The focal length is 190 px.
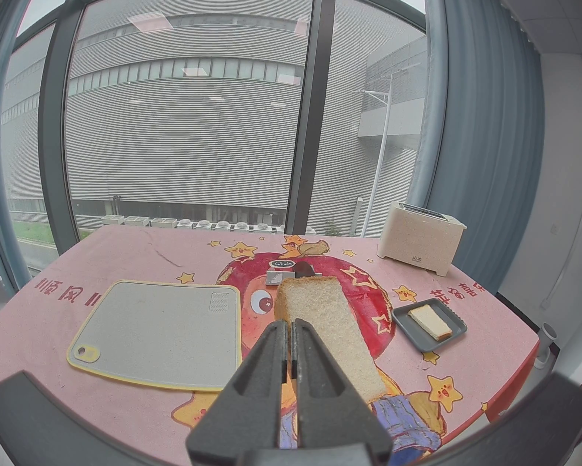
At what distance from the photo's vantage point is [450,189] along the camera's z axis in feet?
2.566

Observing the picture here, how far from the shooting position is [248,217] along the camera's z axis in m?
0.997

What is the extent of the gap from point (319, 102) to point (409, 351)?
2.926 ft

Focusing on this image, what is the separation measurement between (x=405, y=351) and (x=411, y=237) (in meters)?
0.343

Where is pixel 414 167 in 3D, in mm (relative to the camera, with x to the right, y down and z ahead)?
(665, -349, 912)

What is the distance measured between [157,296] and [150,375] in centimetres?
15.4

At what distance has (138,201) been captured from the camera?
2.810 ft

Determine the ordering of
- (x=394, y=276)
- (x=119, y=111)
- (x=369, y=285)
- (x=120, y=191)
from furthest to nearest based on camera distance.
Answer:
(x=120, y=191) > (x=119, y=111) > (x=394, y=276) > (x=369, y=285)

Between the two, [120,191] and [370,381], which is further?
[120,191]

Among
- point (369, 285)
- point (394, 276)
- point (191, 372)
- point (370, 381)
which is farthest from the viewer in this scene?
point (394, 276)

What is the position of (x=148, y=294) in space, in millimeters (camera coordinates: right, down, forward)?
(-259, 115, 295)

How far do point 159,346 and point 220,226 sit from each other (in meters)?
0.807

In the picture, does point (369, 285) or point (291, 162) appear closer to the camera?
point (369, 285)

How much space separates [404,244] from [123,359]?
2.186 feet

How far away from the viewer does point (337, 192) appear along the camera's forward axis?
98.9 centimetres

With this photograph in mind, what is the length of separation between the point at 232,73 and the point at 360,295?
987mm

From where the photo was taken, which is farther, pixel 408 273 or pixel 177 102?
pixel 177 102

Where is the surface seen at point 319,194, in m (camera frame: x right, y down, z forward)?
(0.146, -0.198, 0.975)

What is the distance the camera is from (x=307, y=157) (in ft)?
2.688

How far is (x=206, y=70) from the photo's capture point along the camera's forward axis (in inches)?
26.14

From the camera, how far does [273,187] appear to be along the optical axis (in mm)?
951

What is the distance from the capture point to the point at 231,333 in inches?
10.46

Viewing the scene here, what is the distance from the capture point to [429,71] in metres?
0.667
